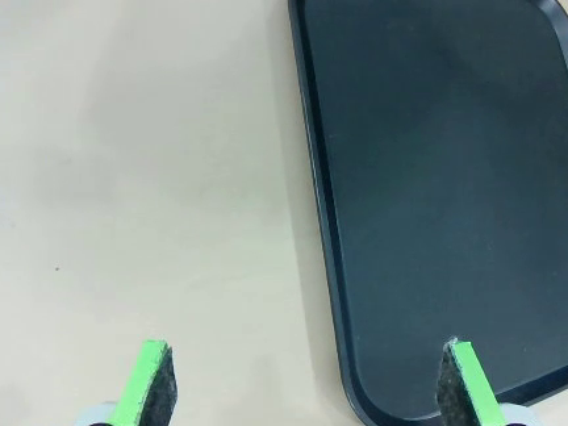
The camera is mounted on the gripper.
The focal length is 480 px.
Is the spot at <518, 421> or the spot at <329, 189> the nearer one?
The spot at <518, 421>.
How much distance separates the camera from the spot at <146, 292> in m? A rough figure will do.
~0.26 meters.
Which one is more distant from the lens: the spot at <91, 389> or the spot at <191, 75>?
The spot at <191, 75>.
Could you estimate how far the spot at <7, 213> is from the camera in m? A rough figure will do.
~0.24 meters.
